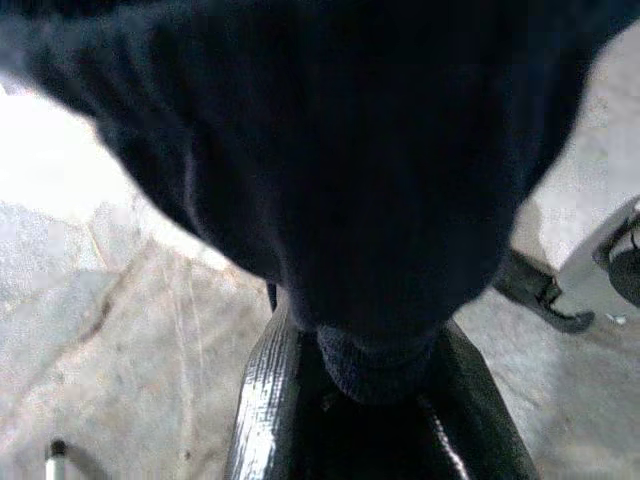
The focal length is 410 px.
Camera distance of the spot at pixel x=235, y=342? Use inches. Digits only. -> 26.5
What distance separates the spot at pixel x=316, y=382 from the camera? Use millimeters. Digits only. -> 61
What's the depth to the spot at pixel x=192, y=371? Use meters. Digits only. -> 0.671
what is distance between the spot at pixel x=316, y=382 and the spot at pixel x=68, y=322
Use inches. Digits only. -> 31.5
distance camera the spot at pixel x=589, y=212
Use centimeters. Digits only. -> 67.2
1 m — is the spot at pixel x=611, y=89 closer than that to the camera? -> Yep.
